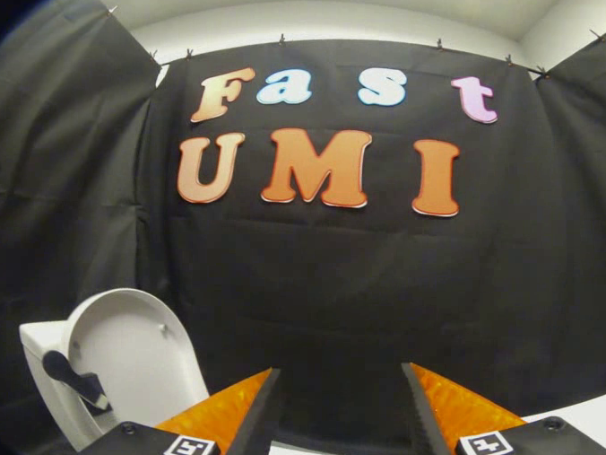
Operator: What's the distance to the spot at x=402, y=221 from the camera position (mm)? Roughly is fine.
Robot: 957 millimetres from the camera.
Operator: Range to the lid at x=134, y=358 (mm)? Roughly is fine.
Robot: Estimated at 431 millimetres.
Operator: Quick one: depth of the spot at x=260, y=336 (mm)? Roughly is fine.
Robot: Maybe 1020 millimetres.
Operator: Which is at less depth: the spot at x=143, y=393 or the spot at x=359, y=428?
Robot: The spot at x=143, y=393, it seems.
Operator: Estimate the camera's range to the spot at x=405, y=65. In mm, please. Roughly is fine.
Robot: Somewhere near 1069 millimetres.
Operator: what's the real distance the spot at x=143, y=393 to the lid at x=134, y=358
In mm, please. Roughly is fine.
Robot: The distance is about 82 millimetres.
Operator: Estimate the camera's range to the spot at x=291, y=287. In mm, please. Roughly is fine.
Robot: Maybe 1017 millimetres.
